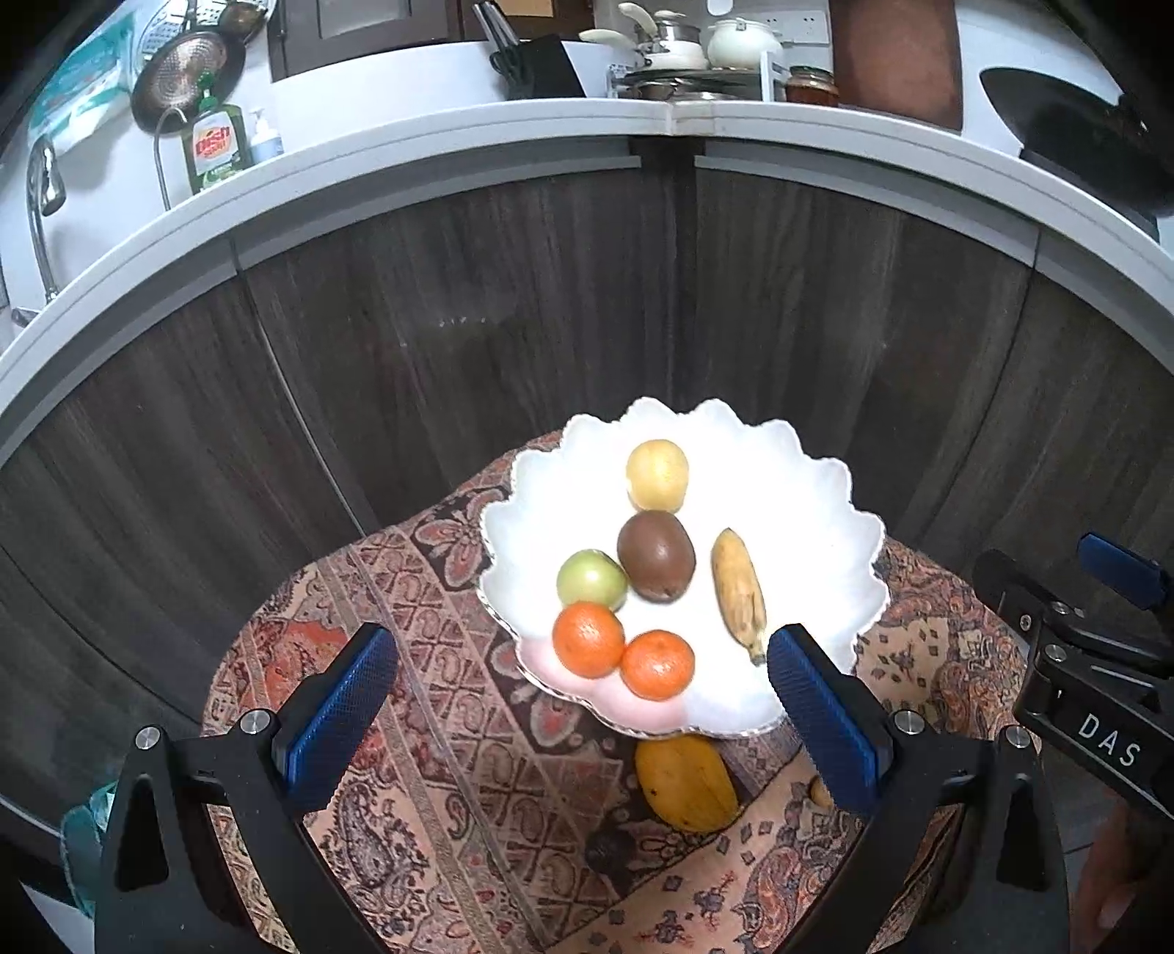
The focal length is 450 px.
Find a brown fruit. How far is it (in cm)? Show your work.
Position in the image: (654, 548)
Edges: (636, 514), (677, 596)
Apparent size = sqrt((677 - 636)^2 + (596 - 514)^2) = 92 px
Physical size: about 6.3 cm
Depth = focal length * physical size / apparent size = 450 * 6.3 / 92 = 30.8 cm
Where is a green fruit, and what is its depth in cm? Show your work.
Position in the image: (588, 577)
Edges: (558, 575), (627, 582)
Apparent size = sqrt((627 - 558)^2 + (582 - 575)^2) = 69 px
Physical size: about 4.6 cm
Depth = focal length * physical size / apparent size = 450 * 4.6 / 69 = 30.0 cm
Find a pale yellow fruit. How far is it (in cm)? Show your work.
Position in the image: (658, 465)
Edges: (626, 472), (687, 477)
Apparent size = sqrt((687 - 626)^2 + (477 - 472)^2) = 61 px
Physical size: about 5.0 cm
Depth = focal length * physical size / apparent size = 450 * 5.0 / 61 = 36.9 cm
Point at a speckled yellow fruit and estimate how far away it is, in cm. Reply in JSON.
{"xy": [682, 773], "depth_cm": 21.2}
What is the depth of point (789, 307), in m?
0.39
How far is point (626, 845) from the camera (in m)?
0.20
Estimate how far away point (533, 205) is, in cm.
35.5
